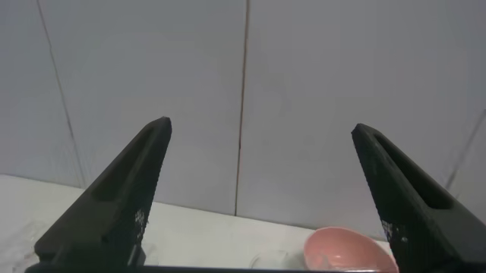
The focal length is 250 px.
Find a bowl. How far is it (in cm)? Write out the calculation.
Position in the image: (339, 249)
Endpoints: (304, 248), (384, 250)
Apparent size = √((384 − 304)² + (250 − 248)²) = 80 px
Physical size ≈ 14.0 cm
Distance from the camera = focal length × physical size ÷ apparent size = 250 × 14.0 ÷ 80 = 43.8 cm
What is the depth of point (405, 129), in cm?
43.1
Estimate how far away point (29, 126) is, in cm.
58.6
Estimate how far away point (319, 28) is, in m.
0.387
